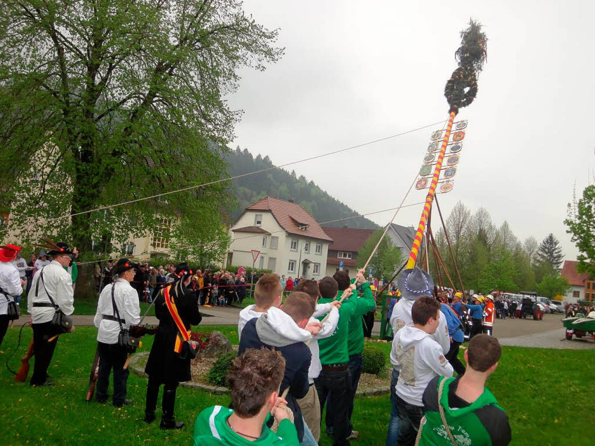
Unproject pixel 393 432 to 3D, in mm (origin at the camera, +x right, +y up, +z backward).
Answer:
(927, -2028, -4430)

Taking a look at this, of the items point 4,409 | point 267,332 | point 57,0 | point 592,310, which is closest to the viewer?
point 267,332

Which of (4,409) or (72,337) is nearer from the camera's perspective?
(4,409)

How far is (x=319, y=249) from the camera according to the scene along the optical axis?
175 ft

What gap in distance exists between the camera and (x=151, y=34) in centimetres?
1586

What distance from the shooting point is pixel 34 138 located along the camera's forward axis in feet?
48.5

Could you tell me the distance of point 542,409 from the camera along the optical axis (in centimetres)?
710

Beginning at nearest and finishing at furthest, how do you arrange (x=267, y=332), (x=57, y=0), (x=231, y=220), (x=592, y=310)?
(x=267, y=332)
(x=57, y=0)
(x=592, y=310)
(x=231, y=220)

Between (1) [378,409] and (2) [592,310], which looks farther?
(2) [592,310]

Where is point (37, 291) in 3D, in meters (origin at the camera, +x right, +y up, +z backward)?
(-3.49, -0.91, -6.15)

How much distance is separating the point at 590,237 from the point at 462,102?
1508cm

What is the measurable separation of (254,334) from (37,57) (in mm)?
15891

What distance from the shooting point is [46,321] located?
20.1 ft

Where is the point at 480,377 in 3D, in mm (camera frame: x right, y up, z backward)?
(1078, -911, -2710)

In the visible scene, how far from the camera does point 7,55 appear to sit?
1478 cm

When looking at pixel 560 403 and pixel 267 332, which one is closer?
pixel 267 332

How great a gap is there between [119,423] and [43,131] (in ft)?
42.1

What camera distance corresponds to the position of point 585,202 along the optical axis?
21.8 meters

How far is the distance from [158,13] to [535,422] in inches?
653

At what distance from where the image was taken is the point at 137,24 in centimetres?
1540

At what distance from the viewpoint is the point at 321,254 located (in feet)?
177

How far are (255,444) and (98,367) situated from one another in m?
4.59

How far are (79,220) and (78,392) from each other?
10.4 meters
